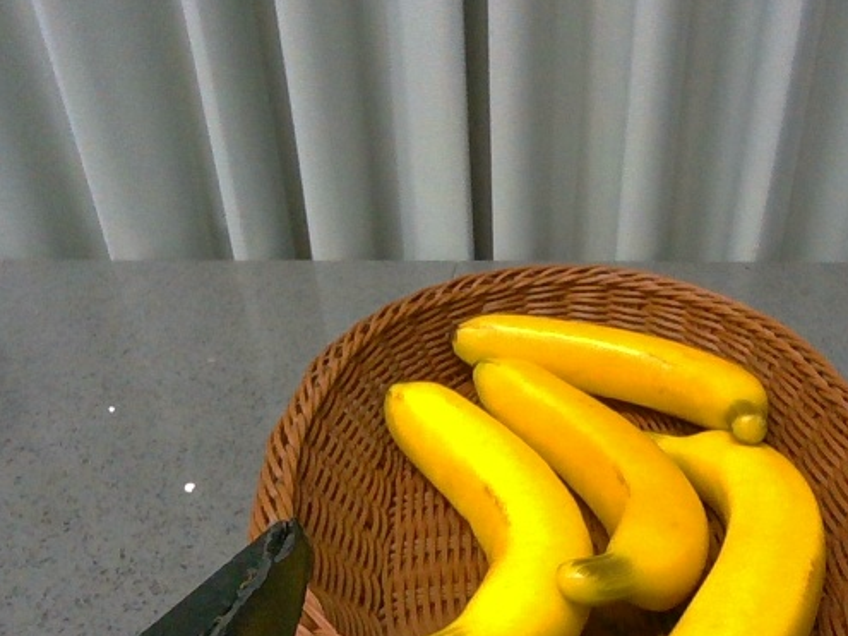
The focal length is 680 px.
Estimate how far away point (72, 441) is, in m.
0.390
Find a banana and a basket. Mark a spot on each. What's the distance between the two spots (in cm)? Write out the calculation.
Banana: at (662, 374), depth ≈ 36.3 cm
Basket: at (398, 563), depth ≈ 29.4 cm
Difference across the image ≈ 15.3 cm
Depth difference = 36.3 - 29.4 = 6.9 cm
Straight-line distance = sqrt(difference across the image^2 + depth difference^2) = sqrt(15.3^2 + 6.9^2) = 16.8 cm
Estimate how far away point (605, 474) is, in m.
0.297
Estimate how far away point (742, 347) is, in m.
0.377
